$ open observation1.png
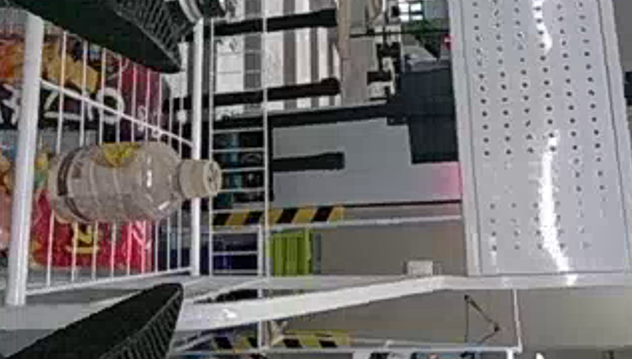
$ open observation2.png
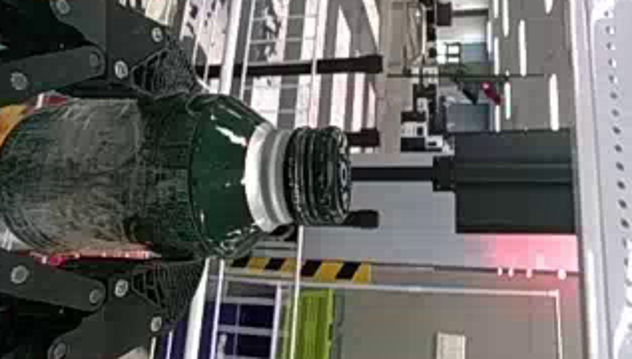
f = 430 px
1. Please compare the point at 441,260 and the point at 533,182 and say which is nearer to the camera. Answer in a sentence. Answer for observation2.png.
The point at 533,182 is closest.
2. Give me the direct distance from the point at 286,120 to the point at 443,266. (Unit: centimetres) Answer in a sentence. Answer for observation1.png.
My estimate is 108.1 cm.
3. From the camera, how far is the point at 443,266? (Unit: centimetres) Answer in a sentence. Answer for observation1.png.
It's 204.6 cm away.
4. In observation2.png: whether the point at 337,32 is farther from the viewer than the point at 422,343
Yes.
